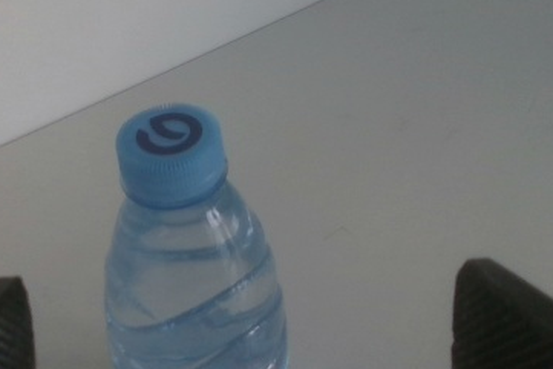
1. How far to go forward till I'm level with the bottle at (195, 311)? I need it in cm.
9.5
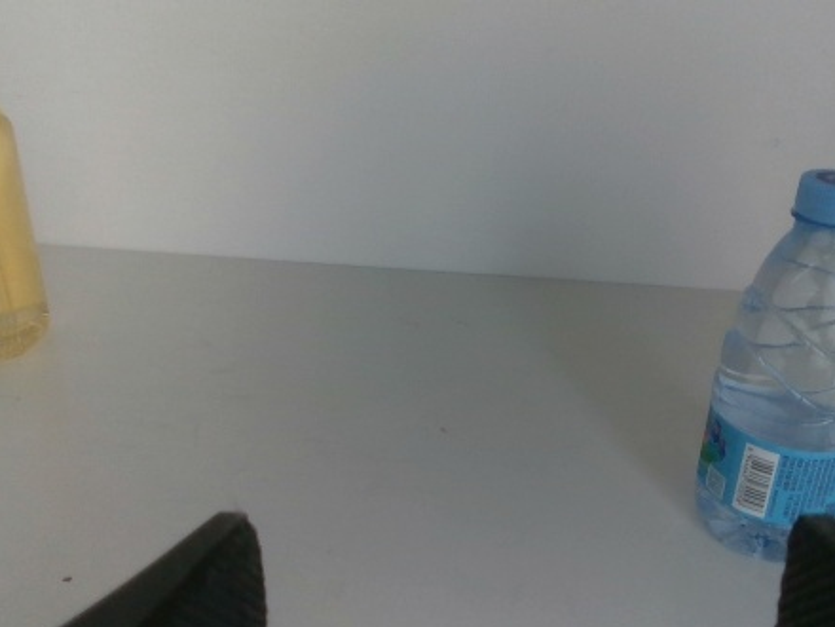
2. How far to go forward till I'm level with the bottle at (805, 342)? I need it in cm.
21.3
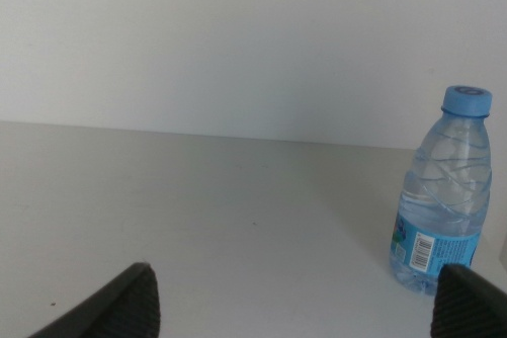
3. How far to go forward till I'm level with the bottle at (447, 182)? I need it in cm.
21.1
